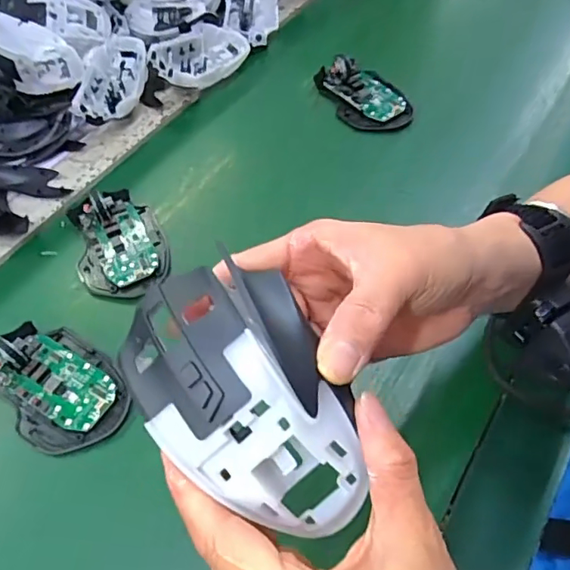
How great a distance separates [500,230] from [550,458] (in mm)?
175

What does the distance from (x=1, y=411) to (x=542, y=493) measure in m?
0.369

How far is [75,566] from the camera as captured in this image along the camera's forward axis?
319 mm

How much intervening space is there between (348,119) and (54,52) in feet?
0.975

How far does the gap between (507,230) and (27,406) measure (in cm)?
33.0

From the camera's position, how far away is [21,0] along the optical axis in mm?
544

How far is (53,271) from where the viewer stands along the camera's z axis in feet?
1.462

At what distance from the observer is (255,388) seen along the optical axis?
18.9 cm

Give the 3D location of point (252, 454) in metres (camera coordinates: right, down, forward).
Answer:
(-0.012, 0.061, 0.190)

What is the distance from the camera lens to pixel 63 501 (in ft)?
1.115

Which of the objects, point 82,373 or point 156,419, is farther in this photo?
point 82,373

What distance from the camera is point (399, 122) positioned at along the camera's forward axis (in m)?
0.521

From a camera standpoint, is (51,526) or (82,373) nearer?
(51,526)

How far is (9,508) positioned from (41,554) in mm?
39

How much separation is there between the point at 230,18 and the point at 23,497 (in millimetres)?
549

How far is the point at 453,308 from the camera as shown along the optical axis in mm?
246

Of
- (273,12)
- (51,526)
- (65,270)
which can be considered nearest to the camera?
(51,526)

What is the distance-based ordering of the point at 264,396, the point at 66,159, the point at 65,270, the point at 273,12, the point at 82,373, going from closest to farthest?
the point at 264,396
the point at 82,373
the point at 65,270
the point at 66,159
the point at 273,12

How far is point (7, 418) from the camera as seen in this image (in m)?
0.370

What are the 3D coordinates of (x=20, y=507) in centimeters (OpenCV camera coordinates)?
(-17.0, 14.3, 33.9)

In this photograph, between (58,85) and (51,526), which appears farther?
(58,85)

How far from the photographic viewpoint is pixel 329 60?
2.396 feet

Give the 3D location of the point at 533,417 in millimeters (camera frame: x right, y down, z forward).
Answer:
(168, 90, 357)
